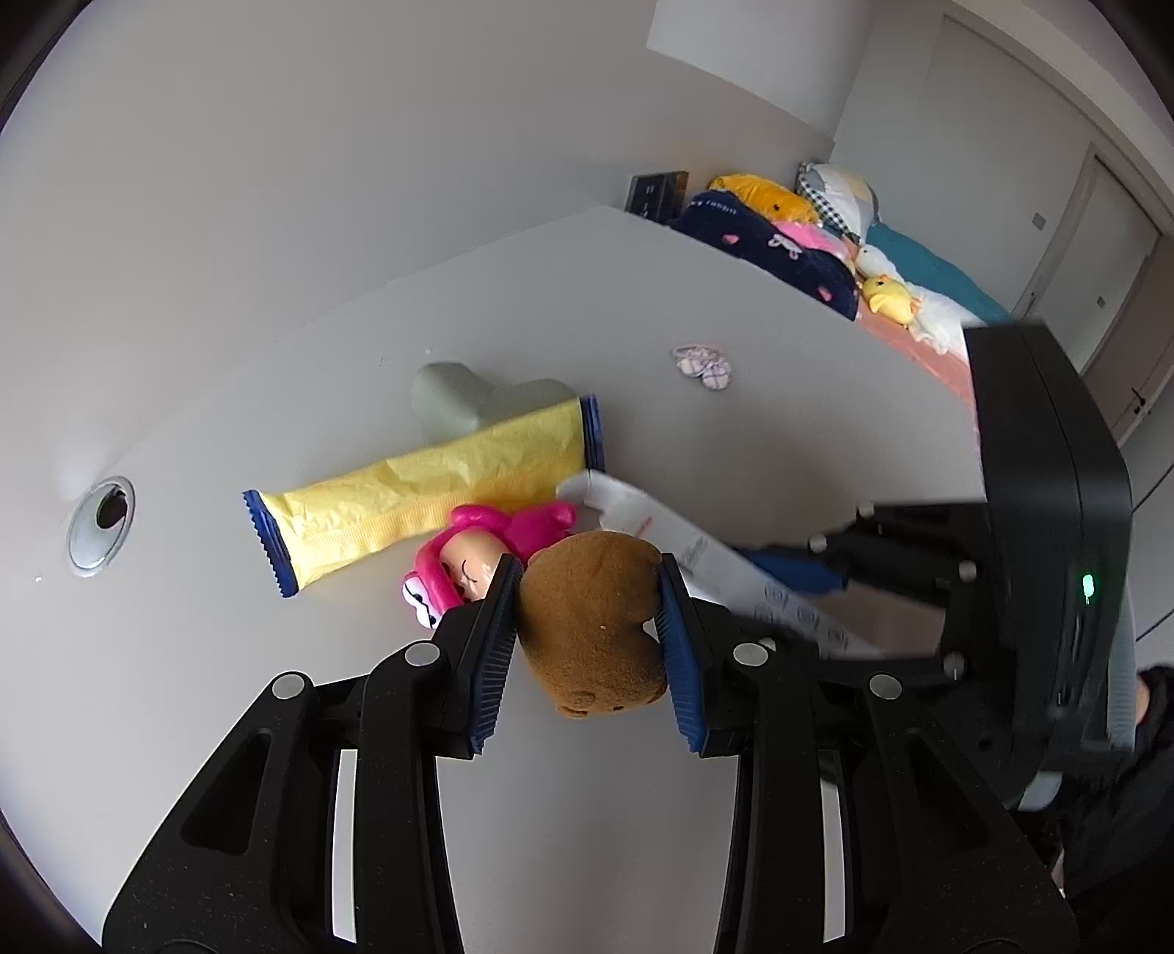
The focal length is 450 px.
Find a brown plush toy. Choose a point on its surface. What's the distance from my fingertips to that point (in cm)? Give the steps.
Where the fingertips would meet: pixel (589, 587), depth ≈ 13.1 cm
Brown plush toy: pixel (599, 624), depth ≈ 9.2 cm
Forward = object depth − fingertip depth = 9.2 − 13.1 = -3.9 cm
Right of the fingertips ≈ 0.2 cm
Down from the fingertips ≈ -0.2 cm
Total distance = √(forward² + right² + down²) = √((-3.9)² + 0.2² + (-0.2)²) = 3.9 cm
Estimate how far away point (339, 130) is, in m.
0.181
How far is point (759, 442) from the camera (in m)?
0.254
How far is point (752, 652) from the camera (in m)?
0.075
